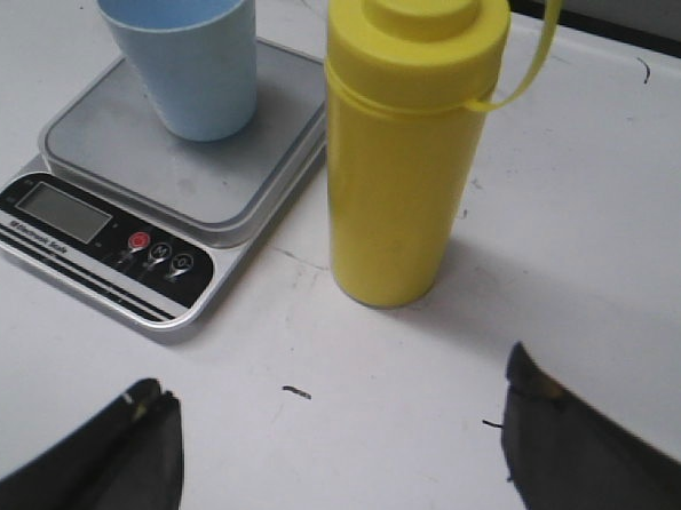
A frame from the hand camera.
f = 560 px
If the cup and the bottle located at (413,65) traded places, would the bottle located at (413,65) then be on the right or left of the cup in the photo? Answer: Left
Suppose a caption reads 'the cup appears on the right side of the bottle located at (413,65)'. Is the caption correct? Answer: No
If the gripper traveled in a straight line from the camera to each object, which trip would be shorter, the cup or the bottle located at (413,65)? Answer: The bottle
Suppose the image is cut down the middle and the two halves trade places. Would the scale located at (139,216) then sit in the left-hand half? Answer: No
